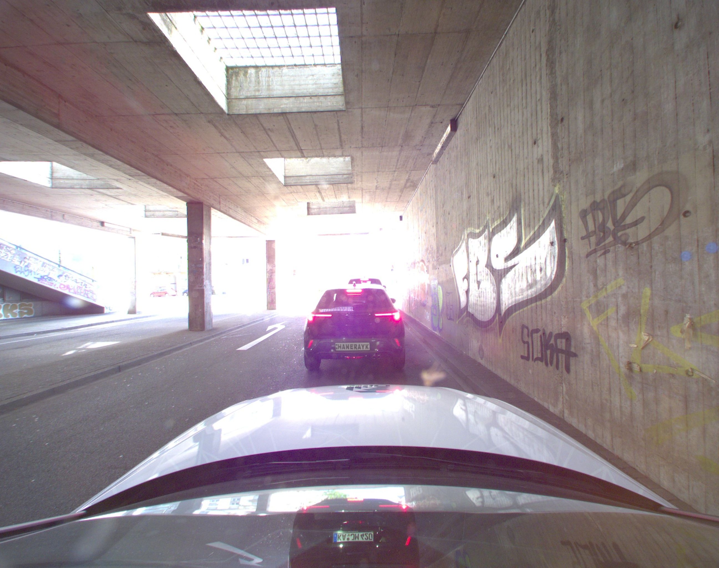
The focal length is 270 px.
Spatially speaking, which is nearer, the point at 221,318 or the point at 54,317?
the point at 221,318

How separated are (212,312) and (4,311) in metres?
12.4

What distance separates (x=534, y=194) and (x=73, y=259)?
22803mm

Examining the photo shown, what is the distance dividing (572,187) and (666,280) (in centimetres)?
122

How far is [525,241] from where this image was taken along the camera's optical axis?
3.35 m

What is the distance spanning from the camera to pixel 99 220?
43.5 feet

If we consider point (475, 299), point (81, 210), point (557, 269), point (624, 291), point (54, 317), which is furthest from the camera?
point (54, 317)

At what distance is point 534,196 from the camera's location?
3.20 metres

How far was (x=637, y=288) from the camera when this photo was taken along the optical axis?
6.63 feet

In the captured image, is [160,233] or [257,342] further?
[160,233]

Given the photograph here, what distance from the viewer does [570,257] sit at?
8.72ft

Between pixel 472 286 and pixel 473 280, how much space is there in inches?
4.2

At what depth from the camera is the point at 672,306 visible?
70.8 inches

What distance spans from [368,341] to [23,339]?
12.1 m

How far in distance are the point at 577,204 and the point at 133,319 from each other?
1854 cm

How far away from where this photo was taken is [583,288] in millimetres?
2515

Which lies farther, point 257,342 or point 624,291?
point 257,342

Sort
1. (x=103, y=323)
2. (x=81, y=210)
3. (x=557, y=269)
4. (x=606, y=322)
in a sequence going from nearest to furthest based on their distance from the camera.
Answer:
(x=606, y=322) → (x=557, y=269) → (x=81, y=210) → (x=103, y=323)

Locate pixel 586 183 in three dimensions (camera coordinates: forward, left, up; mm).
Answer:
(2461, -2028, 895)

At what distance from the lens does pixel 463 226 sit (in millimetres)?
5420

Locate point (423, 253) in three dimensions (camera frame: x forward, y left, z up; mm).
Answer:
(9136, -1988, 966)

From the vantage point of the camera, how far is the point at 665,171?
1.81 m

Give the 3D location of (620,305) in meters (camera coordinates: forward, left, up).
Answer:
(2.15, -2.05, -0.18)
